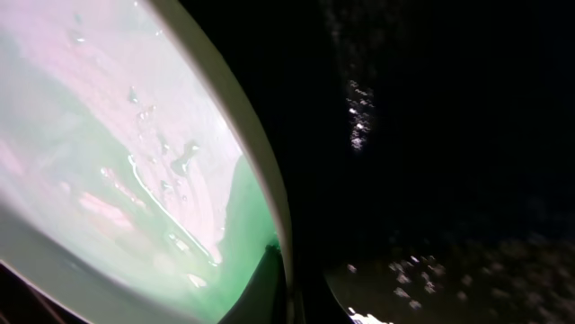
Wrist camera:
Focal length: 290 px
Give the depth of the point at (192, 247) relative to the camera.
Around 13.1 cm
camera to the point at (277, 243) distance pls
Around 9.6 cm
How much is the distance from the point at (65, 157) to the point at (277, 243)?
Around 12.2 cm
Depth of the point at (104, 278) from the viewer?
Around 16.6 cm
Tell me how far into the scene the point at (93, 281) sits, measured from the camera.
Around 16.7 cm
Estimate the camera's range to the point at (129, 299).
Around 16.2 cm
The point at (104, 278) from the point at (129, 299), distance?
Around 2.0 cm
Find the distance between the point at (119, 229) and the camera.
Around 15.1 cm
